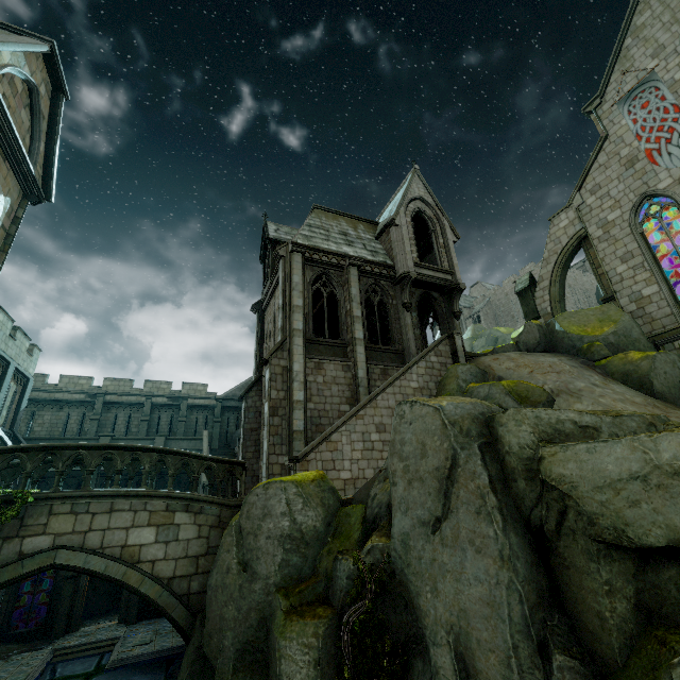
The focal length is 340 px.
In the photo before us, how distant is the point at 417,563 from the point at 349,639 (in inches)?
70.9

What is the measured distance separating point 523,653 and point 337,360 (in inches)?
504

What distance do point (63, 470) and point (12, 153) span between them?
41.3 ft

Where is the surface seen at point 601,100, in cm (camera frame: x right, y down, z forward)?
(1500, -1372, 1947)

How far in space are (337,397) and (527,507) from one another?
11005 millimetres

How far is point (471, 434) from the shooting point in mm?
6652

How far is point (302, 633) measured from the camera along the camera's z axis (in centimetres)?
623

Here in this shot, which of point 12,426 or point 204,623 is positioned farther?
point 12,426

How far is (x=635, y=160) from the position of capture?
57.7 feet

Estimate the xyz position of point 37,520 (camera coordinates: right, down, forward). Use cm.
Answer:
(-742, 442, 834)

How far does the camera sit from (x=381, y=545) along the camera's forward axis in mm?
6918

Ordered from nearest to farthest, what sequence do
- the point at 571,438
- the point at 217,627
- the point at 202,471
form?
1. the point at 571,438
2. the point at 217,627
3. the point at 202,471

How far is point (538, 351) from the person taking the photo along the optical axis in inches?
647

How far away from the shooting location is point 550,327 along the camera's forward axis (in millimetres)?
17344

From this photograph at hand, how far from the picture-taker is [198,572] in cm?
920

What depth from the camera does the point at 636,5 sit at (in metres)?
18.3

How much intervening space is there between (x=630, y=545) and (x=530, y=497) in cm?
136

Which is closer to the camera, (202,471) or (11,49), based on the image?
(202,471)

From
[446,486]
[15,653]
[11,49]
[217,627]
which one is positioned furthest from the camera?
[15,653]

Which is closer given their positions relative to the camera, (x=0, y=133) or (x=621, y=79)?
(x=0, y=133)

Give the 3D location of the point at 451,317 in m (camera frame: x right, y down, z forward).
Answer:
(7.04, -1.45, 21.56)

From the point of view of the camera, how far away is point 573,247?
20031 mm

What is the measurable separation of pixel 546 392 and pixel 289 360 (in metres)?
10.3
